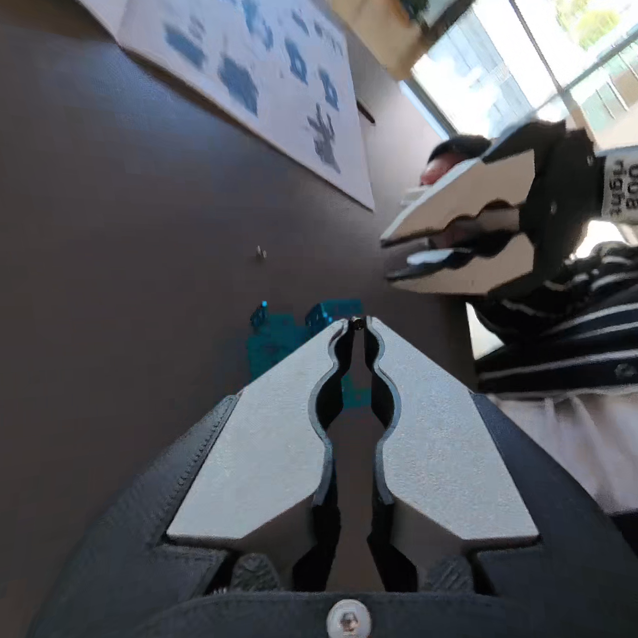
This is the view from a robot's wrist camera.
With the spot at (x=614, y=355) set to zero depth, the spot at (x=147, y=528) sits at -208 mm.
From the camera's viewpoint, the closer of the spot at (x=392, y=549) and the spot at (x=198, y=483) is the spot at (x=198, y=483).
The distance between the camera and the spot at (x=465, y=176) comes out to 185 mm.
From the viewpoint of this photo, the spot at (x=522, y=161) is 198 mm away.
